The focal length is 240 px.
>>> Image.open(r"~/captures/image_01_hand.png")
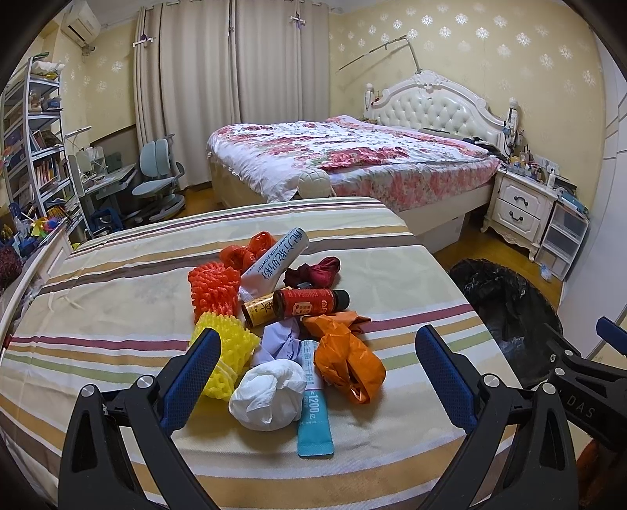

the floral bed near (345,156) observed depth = 767 mm
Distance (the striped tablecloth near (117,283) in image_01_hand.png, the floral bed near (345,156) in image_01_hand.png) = 752 mm
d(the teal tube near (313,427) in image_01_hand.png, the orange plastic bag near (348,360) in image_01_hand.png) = 53 mm
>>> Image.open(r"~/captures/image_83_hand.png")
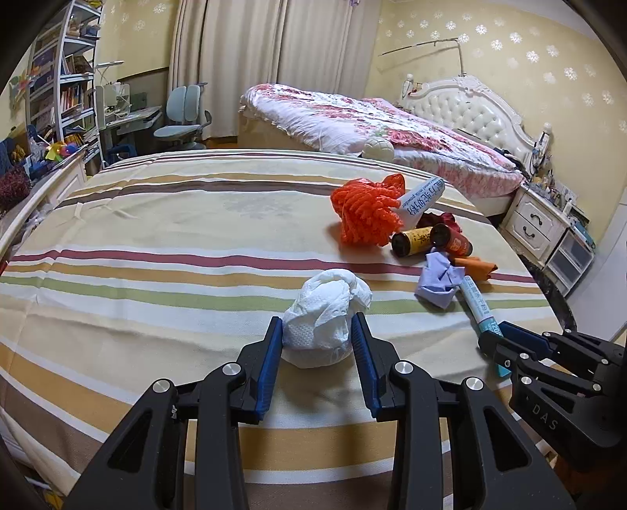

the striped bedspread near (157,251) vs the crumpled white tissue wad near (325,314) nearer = the crumpled white tissue wad
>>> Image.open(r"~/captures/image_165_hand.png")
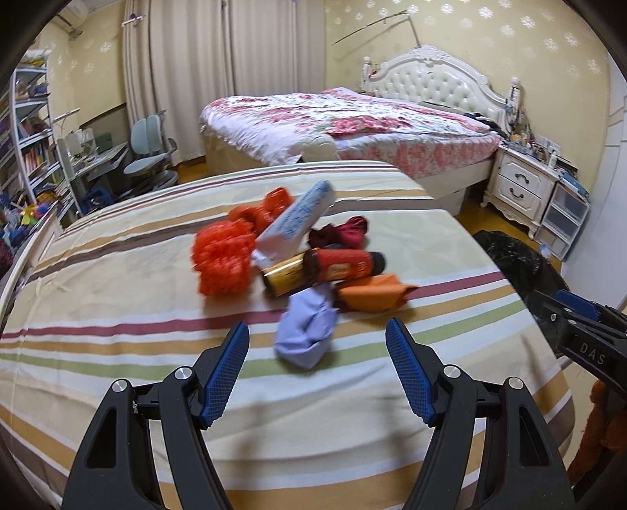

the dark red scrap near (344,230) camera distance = 208 mm
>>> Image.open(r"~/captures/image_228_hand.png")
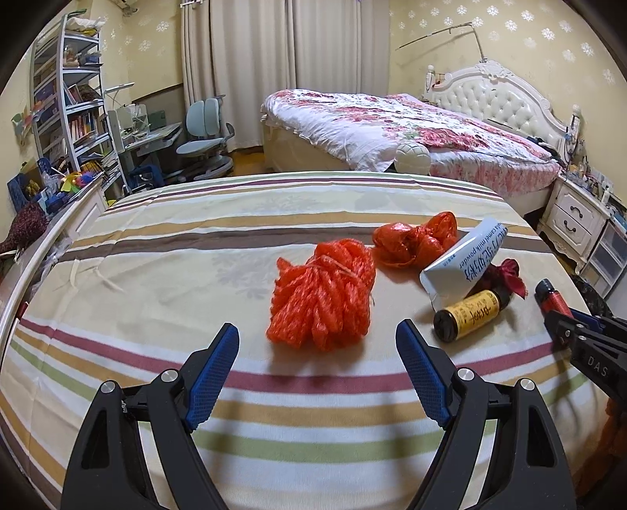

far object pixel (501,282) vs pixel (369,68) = pixel (369,68)
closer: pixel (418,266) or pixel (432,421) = pixel (432,421)
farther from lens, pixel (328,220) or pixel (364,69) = pixel (364,69)
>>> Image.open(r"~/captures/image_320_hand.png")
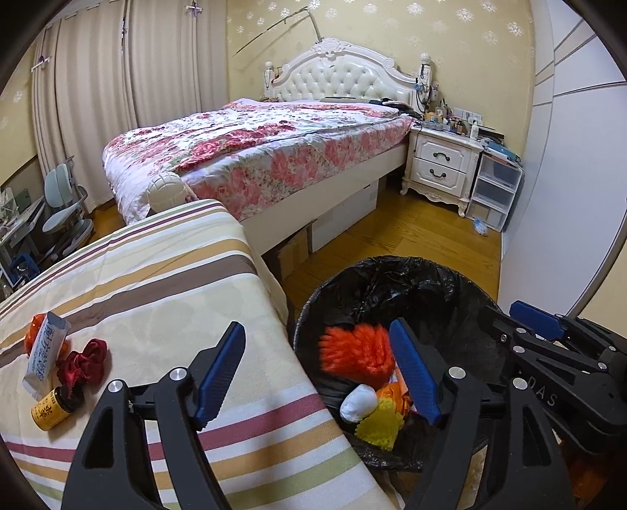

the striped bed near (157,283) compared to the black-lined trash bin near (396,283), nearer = the striped bed
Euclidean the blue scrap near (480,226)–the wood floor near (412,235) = 589 mm
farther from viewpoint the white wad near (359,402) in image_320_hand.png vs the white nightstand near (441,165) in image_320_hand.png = the white nightstand
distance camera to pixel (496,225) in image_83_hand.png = 1607 mm
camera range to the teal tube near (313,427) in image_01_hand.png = 134 mm
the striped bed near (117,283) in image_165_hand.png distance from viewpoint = 196 mm
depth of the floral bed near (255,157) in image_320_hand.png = 623 mm
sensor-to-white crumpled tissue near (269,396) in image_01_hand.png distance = 120 mm
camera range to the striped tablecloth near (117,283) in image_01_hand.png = 267 mm
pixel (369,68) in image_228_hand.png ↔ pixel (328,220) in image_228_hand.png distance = 3173 mm
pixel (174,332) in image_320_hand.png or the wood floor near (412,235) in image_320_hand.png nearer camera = pixel (174,332) in image_320_hand.png
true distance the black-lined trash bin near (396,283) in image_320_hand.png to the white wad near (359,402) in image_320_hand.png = 165 mm
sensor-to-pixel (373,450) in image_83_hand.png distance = 94 mm
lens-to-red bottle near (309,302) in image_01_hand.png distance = 201 mm
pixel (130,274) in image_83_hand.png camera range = 152 mm
